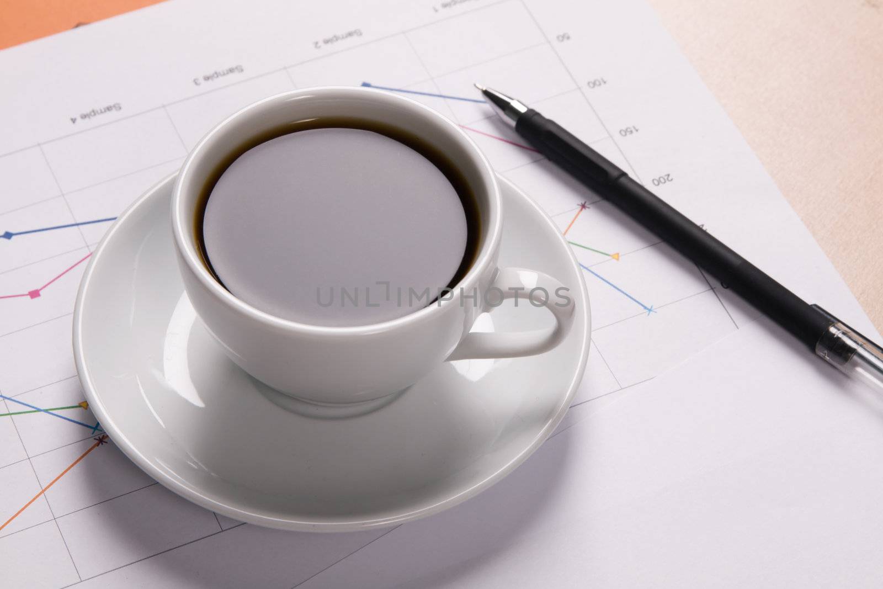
Prompt: Can I get the width of the white coffee cup located at (362, 345)? Answer in cm.
Response: 7.7 cm

Prompt: How wide is the black pen barrel located at (674, 229) where the fingers would close on it? Answer in cm.
Response: 0.9 cm

Prompt: What distance separates the cup handle located at (522, 340) from the camera? Answer in cm.
Response: 30.2 cm

Prompt: Measure the width of the white saucer located at (289, 445) from the image. Answer in cm.
Response: 12.7 cm

Prompt: The black coffee located at (339, 224): how wide? Answer in cm.
Response: 6.9 cm

